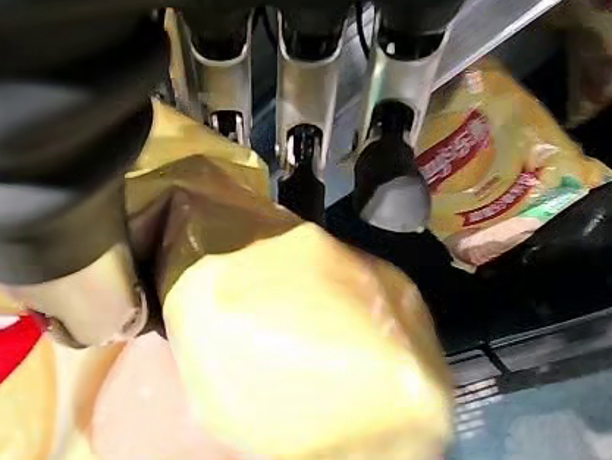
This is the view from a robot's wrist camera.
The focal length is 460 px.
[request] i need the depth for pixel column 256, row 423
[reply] 2.8 inches
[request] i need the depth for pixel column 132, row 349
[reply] 3.3 inches
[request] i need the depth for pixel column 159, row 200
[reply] 3.4 inches
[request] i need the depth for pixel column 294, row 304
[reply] 2.9 inches
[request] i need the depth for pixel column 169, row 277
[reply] 3.1 inches
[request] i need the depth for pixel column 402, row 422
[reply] 2.8 inches
